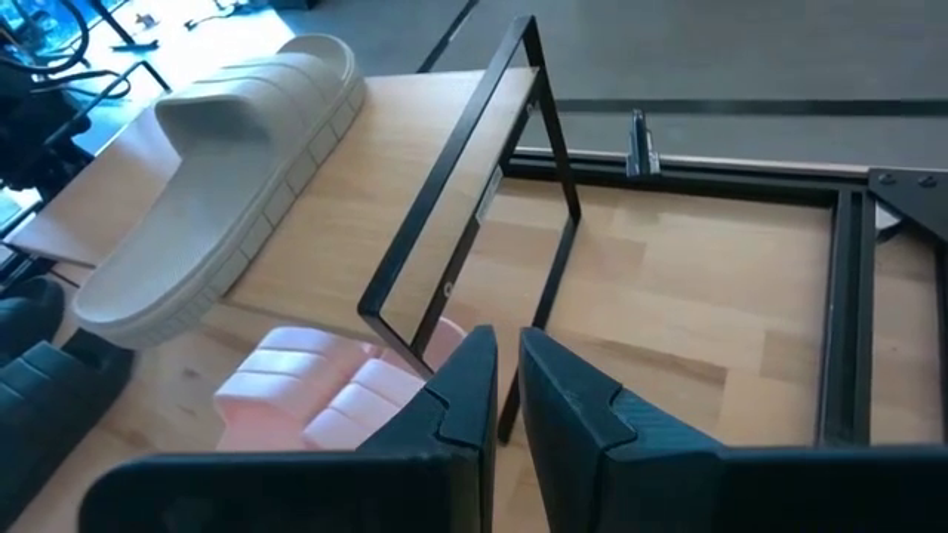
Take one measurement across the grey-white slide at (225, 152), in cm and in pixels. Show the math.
Actual span ≈ 23.3 cm
Edges: (92, 332), (313, 35)
Span in the image = √((313 - 92)² + (332 - 35)²) = 370 px
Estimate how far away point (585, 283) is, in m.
0.371
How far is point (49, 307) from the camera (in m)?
0.543
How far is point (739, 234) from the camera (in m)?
0.354
